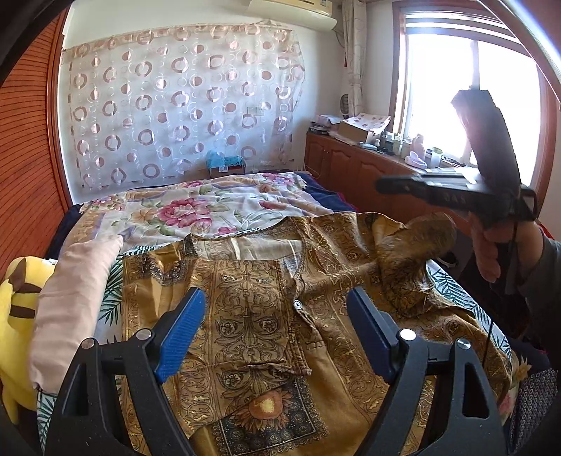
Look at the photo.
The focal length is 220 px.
> What is the direct line distance between the spot at pixel column 133, row 327 and the spot at pixel column 352, row 188? Measure in metres.
1.743 m.
> Distance of the spot at pixel column 165, row 144 from the lens? Measure in metres.
1.542 m.
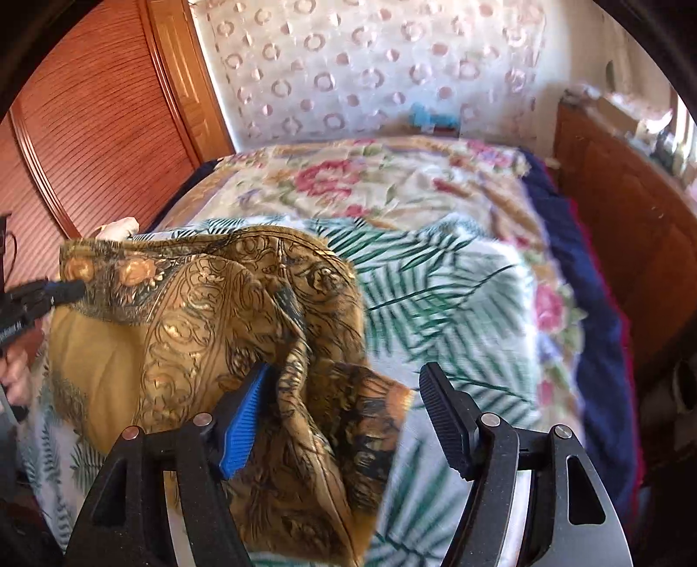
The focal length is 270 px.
> What is the direct line distance between the spot at pixel column 472, row 184 and the spot at pixel column 316, row 213? Measure in metres.
0.475 m.
> Distance of the spot at pixel column 293, row 81 from the lens? Measure in metres.
1.344 m.
